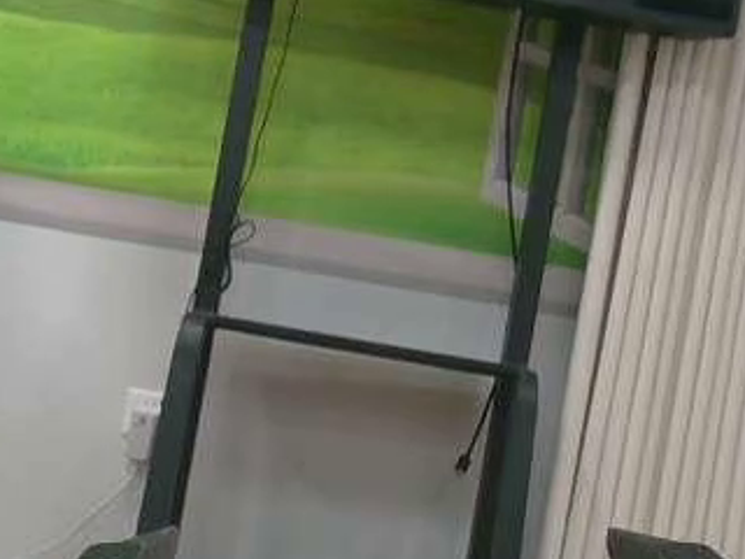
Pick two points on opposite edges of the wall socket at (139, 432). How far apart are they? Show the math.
Real size: about 12.9 cm
Opposite edges: (135, 462), (145, 389)
Apparent size = sqrt((145 - 135)^2 + (462 - 389)^2) = 74 px
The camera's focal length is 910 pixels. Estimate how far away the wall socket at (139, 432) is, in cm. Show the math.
Depth = focal length * real size / apparent size = 910 * 12.9 / 74 = 158.6 cm
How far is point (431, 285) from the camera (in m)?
1.61
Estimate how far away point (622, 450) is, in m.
1.46
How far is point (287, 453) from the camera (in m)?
1.61
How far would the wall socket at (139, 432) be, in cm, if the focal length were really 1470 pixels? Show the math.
Depth = focal length * real size / apparent size = 1470 * 12.9 / 74 = 256.3 cm
